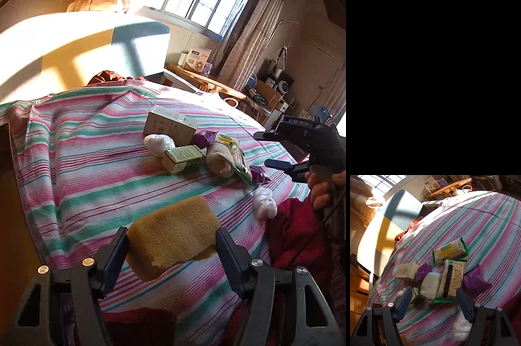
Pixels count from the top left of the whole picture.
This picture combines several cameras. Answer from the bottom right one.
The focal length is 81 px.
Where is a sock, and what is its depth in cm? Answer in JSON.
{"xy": [430, 288], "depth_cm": 18.2}
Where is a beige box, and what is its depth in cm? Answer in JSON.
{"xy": [406, 271], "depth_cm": 24.6}
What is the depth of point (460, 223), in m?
0.26
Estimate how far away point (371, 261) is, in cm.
85.5
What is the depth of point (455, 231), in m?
0.26
